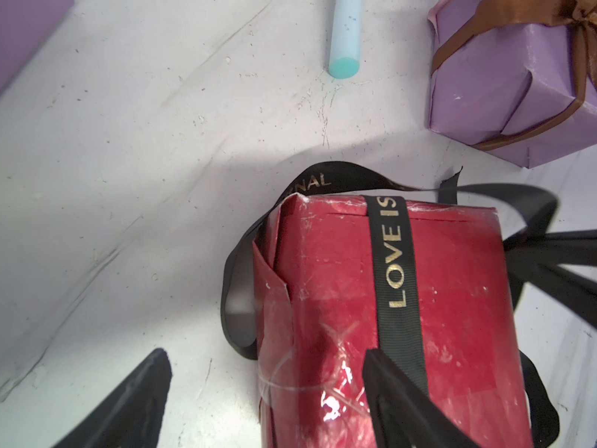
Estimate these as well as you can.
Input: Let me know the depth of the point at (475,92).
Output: 22.4 centimeters, roughly.
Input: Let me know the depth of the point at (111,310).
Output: 14.5 centimeters, roughly.
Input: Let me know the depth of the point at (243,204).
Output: 18.5 centimeters, roughly.
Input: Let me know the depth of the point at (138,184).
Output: 16.0 centimeters, roughly.
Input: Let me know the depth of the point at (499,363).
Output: 14.7 centimeters, roughly.
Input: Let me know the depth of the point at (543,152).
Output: 27.3 centimeters, roughly.
